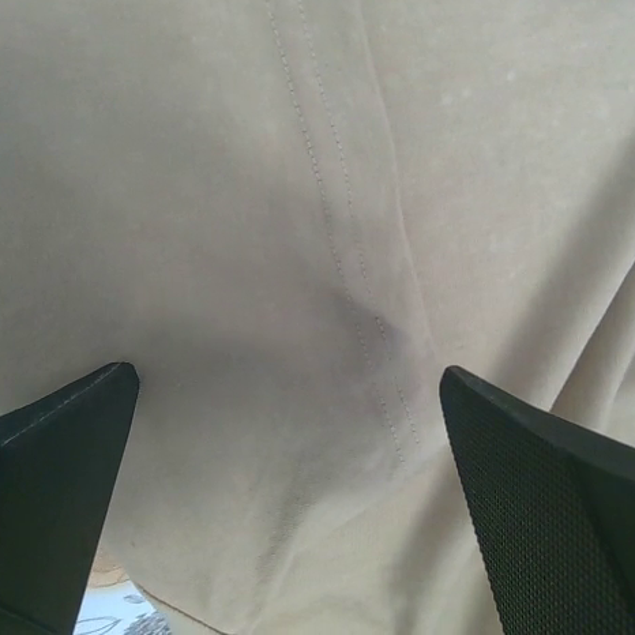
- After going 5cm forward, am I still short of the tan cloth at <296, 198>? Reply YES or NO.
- NO
